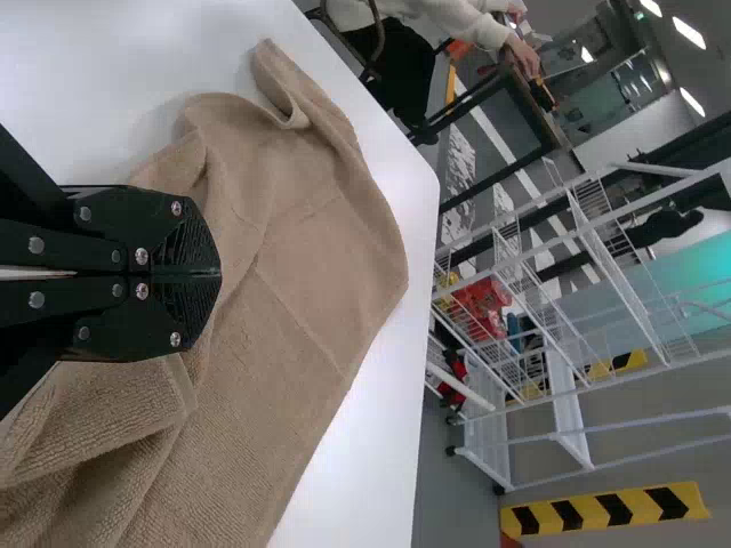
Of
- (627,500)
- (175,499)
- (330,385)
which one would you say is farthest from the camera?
(627,500)

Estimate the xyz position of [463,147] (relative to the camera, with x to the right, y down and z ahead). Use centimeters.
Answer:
(85.8, -115.0, 417.5)

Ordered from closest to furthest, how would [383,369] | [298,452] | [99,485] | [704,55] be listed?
[99,485] < [298,452] < [383,369] < [704,55]

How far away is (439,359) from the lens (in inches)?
78.47

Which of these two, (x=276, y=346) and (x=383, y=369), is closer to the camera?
(x=276, y=346)

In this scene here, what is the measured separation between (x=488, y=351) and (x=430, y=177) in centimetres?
114.5

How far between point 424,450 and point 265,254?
160.1 cm

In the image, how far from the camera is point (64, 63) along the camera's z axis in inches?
14.04

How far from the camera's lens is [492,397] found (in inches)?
87.90

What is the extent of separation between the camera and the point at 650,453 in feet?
5.559

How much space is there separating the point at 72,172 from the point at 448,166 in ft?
11.565

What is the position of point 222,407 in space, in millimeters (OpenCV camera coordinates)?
(-111, 102, 334)

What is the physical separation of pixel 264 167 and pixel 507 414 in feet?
7.098

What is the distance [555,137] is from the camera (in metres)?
1.639

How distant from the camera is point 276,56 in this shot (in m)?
0.606

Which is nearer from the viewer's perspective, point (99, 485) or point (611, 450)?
point (99, 485)

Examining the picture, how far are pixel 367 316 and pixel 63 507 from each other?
33.4 centimetres

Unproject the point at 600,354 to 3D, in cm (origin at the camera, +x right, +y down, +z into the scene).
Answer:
(108.4, 39.5, 211.4)

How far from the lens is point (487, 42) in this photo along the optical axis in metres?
1.656

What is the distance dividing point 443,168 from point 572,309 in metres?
1.585

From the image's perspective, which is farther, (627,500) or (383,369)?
(627,500)

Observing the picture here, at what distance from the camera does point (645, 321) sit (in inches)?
61.72

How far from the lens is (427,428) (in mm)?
1896
